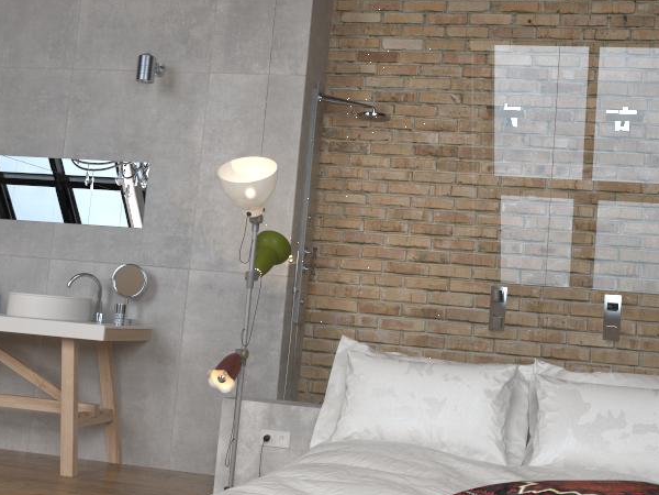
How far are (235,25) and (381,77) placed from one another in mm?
1282

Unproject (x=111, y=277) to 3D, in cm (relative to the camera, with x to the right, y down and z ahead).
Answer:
(-124, 17, 562)

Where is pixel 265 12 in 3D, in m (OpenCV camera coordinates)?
(-0.37, -1.34, 5.54)

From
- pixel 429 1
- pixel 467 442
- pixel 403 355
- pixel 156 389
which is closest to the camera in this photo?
pixel 467 442

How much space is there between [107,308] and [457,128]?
2328 millimetres

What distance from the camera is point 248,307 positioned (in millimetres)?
4352

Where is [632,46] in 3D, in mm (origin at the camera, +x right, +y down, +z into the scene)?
(1387, -918, 4386)

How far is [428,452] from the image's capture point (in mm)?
3641

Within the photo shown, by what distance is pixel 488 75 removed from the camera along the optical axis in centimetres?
454

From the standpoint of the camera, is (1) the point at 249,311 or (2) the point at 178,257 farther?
(2) the point at 178,257

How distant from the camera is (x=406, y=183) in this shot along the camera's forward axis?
4596 mm

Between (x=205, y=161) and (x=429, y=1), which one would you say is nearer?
(x=429, y=1)

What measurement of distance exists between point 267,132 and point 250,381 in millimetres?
1208

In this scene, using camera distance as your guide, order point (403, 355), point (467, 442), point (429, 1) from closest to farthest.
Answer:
point (467, 442), point (403, 355), point (429, 1)

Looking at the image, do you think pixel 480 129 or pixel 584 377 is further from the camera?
pixel 480 129

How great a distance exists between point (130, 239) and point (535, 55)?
8.29 feet

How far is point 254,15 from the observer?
555 centimetres

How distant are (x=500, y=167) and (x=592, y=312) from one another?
2.56 ft

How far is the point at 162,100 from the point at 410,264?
196 cm

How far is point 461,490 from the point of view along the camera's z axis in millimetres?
3213

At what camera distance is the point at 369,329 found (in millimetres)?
4578

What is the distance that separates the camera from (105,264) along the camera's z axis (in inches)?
222

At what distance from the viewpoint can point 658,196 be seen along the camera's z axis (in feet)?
14.1
